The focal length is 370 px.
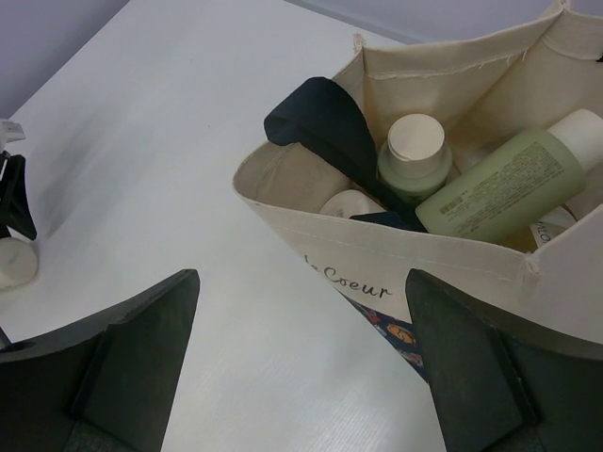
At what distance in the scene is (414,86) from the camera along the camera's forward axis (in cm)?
28.1

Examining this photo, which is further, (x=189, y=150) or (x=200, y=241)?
(x=189, y=150)

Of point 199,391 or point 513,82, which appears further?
point 199,391

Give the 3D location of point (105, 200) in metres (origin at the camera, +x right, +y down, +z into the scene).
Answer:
(-0.316, -0.047, 0.578)

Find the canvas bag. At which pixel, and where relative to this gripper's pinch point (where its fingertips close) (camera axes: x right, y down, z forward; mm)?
(452, 268), offset (83, 2, 54)

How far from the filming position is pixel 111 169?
59.9 centimetres

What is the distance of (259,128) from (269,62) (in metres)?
0.131

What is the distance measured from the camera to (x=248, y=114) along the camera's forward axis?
0.575 meters

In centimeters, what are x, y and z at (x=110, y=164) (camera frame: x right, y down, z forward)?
(-32.1, -10.8, 60.4)

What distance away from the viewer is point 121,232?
548 mm

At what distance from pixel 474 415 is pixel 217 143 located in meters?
0.540

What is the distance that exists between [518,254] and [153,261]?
0.468 metres

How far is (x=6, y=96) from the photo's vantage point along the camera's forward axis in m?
0.718

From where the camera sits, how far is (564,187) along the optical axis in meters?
0.285

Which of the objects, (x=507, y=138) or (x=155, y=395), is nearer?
(x=155, y=395)

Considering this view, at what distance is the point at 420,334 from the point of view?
0.436 ft

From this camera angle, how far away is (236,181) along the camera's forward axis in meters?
0.257

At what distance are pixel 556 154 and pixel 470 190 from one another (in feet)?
0.216
